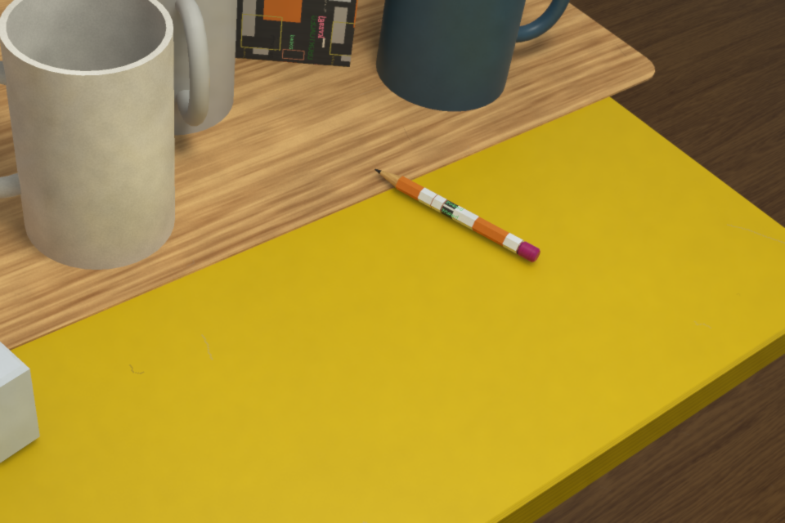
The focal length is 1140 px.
the point at (452,374) depth value (inches) = 20.5
proximity winner the point at (742,432) vs the pencil at (463,216) = pencil at (463,216)
range to the point at (663,302) (inches) = 22.6
camera-to-point at (8,409) distance (inches) = 17.3
the point at (776,121) depth from viewpoint (inches) = 79.2
the point at (334,12) depth (inches) = 25.7
lens-to-point at (190,72) distance (inches) = 21.7
